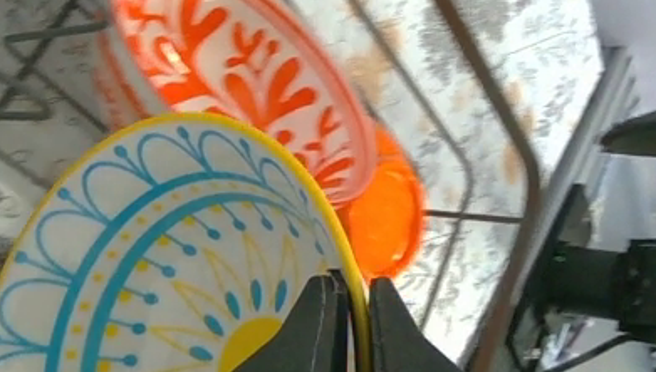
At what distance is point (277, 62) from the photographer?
30.7 centimetres

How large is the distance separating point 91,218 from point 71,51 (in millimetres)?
120

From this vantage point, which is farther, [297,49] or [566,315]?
[566,315]

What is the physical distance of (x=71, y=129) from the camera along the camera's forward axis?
0.289 metres

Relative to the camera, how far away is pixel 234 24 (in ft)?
0.984

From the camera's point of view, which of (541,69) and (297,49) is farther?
(541,69)

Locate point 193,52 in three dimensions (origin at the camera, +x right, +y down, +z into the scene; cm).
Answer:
(-5.4, -5.4, 29.8)

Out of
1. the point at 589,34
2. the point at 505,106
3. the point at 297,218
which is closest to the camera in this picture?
the point at 297,218

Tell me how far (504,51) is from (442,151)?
0.125 metres

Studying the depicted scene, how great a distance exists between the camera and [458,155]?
53.0cm

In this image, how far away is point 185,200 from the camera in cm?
18.5

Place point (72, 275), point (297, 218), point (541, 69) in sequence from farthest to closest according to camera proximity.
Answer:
point (541, 69)
point (72, 275)
point (297, 218)

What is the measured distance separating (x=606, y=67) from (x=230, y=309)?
2.423 feet

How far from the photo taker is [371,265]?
1.048 feet

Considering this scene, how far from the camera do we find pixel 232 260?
186 mm

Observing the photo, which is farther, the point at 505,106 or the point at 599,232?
the point at 599,232

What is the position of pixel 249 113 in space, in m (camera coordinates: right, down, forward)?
(-0.033, -0.031, 0.310)

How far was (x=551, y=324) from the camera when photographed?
0.656 metres

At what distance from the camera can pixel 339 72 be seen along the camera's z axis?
0.304 m

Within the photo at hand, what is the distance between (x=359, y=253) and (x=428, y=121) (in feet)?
0.685

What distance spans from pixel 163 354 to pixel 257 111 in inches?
5.52

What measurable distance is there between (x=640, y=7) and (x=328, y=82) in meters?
0.614

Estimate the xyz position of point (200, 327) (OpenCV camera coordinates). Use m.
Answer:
(-0.033, 0.037, 0.191)
